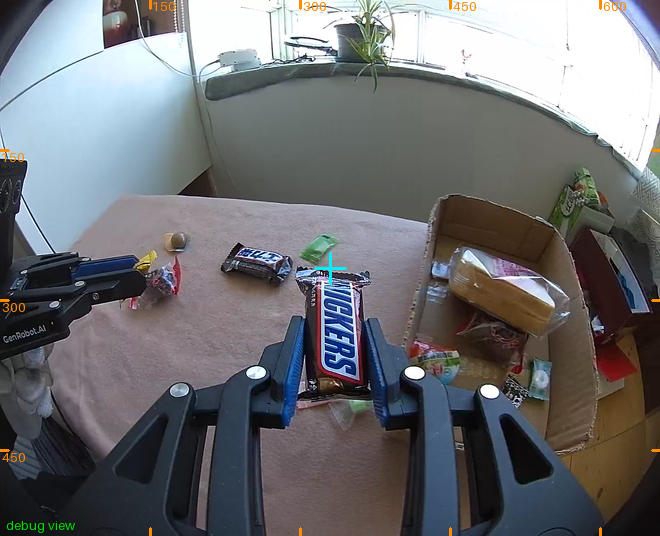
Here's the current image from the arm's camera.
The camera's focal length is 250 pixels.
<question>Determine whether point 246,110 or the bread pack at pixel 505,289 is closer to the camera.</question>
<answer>the bread pack at pixel 505,289</answer>
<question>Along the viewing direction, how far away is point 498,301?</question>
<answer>169 millimeters</answer>
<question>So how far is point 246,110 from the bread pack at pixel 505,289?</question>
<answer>765 millimeters</answer>
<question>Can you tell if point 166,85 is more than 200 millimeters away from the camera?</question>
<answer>yes</answer>
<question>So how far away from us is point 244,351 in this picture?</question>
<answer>211 millimeters</answer>
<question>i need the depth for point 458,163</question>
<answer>596 millimeters</answer>
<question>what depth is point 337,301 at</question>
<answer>116 millimeters</answer>
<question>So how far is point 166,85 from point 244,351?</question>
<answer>765 millimeters</answer>
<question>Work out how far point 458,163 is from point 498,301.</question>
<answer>562 millimeters</answer>
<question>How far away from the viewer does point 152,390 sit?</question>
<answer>174 millimeters</answer>
